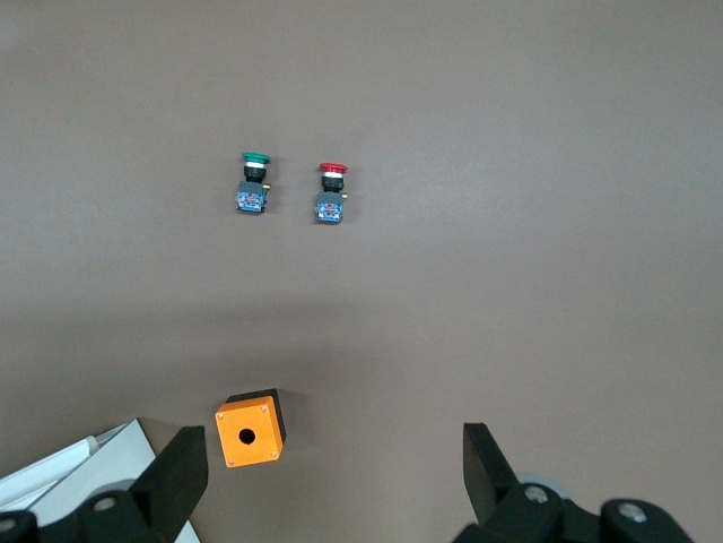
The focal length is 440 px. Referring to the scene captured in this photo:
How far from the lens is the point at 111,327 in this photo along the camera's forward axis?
2.079ft

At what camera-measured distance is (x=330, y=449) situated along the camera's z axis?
65.4 cm

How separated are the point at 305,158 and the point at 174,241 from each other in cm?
22.1

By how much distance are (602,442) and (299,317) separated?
1.615 ft

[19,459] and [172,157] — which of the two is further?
[19,459]

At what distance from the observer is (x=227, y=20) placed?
591mm

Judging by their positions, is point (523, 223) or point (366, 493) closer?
point (523, 223)

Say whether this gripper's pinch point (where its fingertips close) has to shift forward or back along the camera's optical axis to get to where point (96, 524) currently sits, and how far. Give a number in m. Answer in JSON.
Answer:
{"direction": "back", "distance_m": 0.067}

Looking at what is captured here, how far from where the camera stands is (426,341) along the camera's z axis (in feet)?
2.09

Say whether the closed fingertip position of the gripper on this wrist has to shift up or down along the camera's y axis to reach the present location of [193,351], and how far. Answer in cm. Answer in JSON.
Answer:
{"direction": "down", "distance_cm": 5.4}

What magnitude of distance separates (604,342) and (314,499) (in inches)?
19.45

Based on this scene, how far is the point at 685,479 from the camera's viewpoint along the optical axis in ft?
2.16

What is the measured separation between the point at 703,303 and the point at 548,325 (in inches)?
8.98

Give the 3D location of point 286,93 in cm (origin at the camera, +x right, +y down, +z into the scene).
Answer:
(-10.7, -24.8, 60.1)

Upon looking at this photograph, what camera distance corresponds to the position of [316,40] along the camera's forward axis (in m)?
0.59

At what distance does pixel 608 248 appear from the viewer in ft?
2.05

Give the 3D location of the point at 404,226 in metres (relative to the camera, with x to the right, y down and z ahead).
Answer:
(0.058, -0.066, 0.621)

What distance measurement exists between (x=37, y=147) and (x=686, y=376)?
99.3cm

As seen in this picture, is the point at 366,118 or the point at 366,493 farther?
the point at 366,493

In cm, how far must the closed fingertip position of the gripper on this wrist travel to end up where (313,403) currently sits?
50.5

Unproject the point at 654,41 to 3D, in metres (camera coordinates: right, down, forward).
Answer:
(0.398, -0.318, 0.594)

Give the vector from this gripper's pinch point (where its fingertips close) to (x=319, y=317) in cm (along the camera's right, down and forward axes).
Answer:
(-5.4, 0.4, 47.0)

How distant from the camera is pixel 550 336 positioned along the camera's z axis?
637 millimetres

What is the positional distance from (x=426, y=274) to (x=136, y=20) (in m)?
0.53

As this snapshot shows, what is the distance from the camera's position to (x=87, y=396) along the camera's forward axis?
64.4cm
